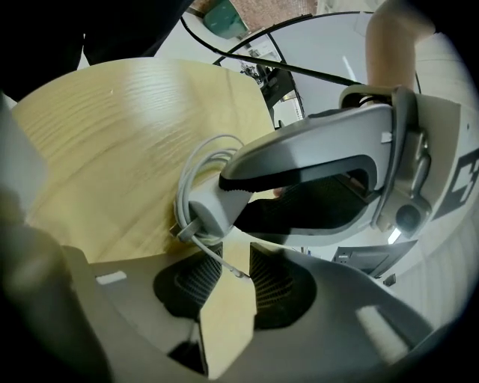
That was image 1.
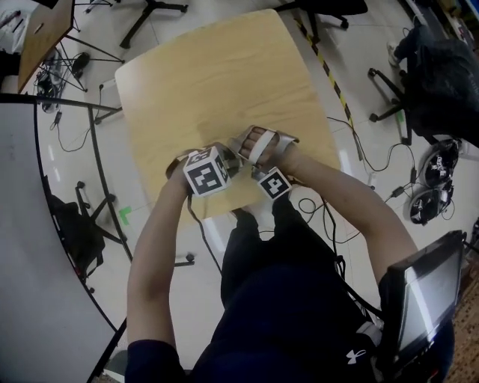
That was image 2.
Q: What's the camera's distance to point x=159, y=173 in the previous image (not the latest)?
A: 8.1cm
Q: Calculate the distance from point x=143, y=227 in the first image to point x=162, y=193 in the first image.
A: 3.1cm
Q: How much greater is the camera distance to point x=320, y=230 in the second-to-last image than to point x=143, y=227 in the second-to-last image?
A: 2.0cm
